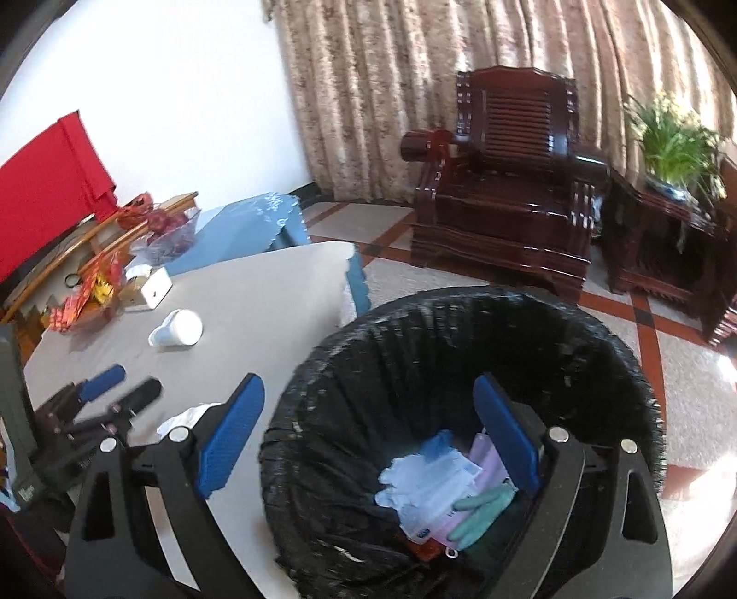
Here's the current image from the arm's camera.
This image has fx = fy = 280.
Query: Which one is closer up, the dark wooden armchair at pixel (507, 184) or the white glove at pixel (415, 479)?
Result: The white glove
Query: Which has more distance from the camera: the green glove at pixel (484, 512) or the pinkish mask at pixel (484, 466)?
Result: The pinkish mask
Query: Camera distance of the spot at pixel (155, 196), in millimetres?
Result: 1364 mm
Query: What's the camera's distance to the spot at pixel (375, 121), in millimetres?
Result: 1746 mm
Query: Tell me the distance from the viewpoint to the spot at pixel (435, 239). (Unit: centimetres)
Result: 117.6 cm
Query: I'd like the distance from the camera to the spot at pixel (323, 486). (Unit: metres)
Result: 0.199 m
